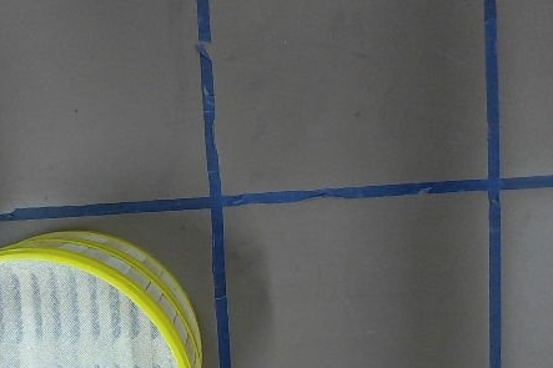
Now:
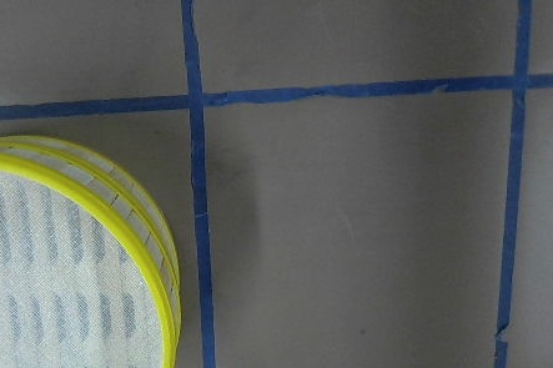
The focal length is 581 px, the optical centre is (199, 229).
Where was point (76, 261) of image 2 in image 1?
[115, 337]
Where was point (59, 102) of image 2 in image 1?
[102, 203]
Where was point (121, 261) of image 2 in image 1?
[153, 337]
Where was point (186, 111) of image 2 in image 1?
[208, 210]
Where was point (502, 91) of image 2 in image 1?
[479, 192]
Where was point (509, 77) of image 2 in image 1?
[485, 181]
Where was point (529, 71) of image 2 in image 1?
[502, 176]
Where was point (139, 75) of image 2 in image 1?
[169, 181]
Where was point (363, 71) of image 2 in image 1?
[357, 177]
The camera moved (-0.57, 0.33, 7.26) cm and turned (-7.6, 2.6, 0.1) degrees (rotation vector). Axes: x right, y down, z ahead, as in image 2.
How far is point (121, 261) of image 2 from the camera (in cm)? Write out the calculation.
Match in image 1: (153, 337)
Lens distortion: small
Corrected for the turn = (153, 337) rotated by (7.6, -2.6, -0.1) degrees = (127, 259)
Disparity in x = 127 - 121 = 6 px, too small to triangulate
Estimated depth ~ 35.2 cm
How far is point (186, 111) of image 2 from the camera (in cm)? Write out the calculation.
Match in image 1: (208, 210)
Lens distortion: small
Corrected for the turn = (208, 210) rotated by (7.6, -2.6, -0.1) degrees = (181, 132)
Disparity in y = 132 - 111 = 21 px
Pixels from centre = 132 - 229 = -97 px
Depth = (focal length * move down - pixels from centre * move ahead) / disparity = (581 * 0.33 - (-97) * 7.26) / 21 = (191.73 - (-704.22)) / 21 = 895.95 / 21 = 42.7 cm
